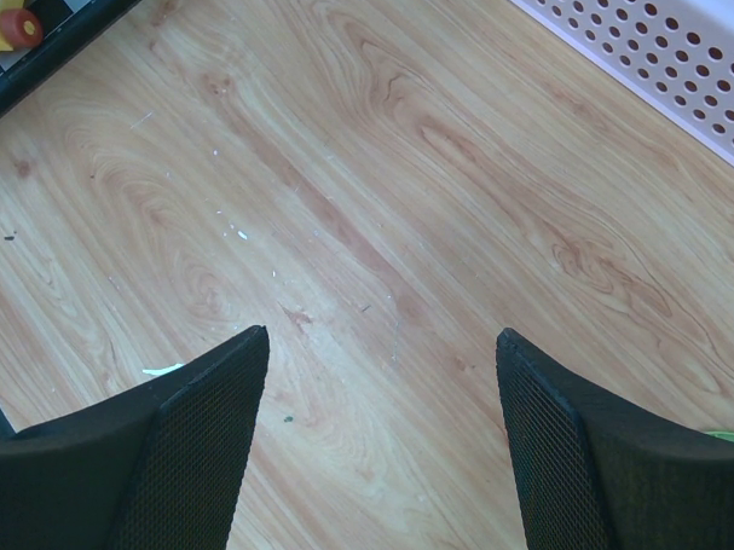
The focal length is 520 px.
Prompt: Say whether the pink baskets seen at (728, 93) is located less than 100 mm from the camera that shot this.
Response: no

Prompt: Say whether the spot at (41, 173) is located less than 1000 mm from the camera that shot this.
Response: yes

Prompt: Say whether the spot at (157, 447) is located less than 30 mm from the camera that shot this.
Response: no

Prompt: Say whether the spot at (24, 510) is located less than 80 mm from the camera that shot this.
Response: yes

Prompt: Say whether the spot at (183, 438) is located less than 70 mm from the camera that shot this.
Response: no

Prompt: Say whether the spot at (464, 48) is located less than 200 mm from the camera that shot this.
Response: no

